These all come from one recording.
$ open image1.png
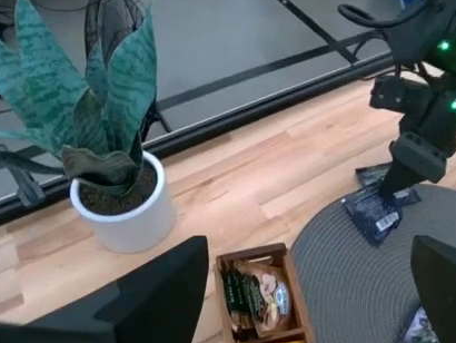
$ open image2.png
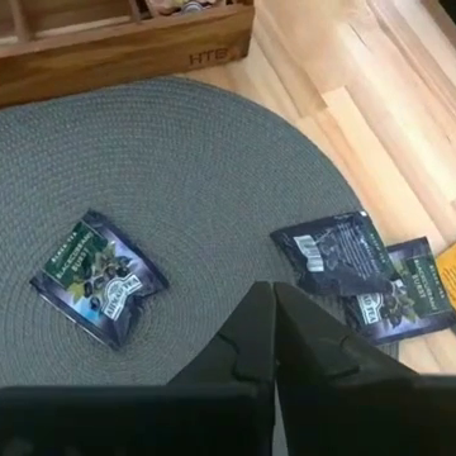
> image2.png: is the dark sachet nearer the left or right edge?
left
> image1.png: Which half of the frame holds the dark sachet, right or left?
right
